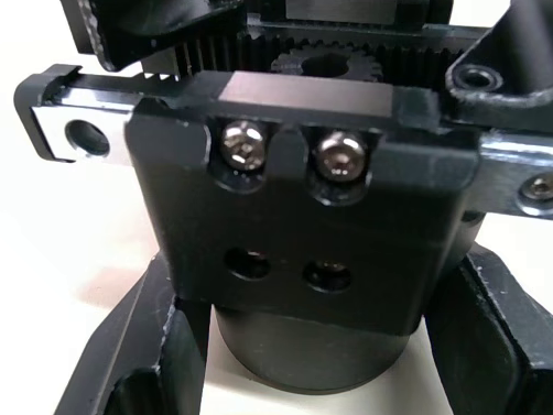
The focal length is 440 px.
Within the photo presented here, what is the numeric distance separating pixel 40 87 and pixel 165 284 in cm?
3.5

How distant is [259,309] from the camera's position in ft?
0.201

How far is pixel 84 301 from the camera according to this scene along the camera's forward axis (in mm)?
103

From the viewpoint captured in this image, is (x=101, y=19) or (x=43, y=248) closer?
(x=101, y=19)

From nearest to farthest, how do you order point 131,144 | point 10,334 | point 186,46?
1. point 131,144
2. point 186,46
3. point 10,334

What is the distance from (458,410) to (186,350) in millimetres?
46

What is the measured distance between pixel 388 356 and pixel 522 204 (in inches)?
1.62

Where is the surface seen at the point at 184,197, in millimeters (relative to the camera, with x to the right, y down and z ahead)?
(-11, -1, 53)

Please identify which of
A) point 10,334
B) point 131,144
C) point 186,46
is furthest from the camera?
point 10,334

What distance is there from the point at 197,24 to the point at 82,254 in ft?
0.235

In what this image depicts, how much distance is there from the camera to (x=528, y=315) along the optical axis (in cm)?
6.1

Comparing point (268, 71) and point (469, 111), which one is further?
point (268, 71)

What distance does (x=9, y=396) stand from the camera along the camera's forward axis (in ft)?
0.286

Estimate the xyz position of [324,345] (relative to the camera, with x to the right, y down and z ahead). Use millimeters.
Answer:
(8, 23, 73)

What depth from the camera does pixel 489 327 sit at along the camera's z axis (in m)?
0.062

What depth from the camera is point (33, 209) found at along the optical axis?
0.409 ft

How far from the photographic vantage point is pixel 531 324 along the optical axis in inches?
2.35

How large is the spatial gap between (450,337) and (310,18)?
59 millimetres

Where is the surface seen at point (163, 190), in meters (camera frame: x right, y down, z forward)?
(-0.014, -0.002, 0.053)

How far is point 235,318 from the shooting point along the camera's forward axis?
7.6 cm

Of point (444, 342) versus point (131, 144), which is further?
point (444, 342)

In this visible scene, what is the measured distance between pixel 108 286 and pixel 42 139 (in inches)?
1.97

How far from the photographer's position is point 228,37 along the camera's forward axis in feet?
0.238
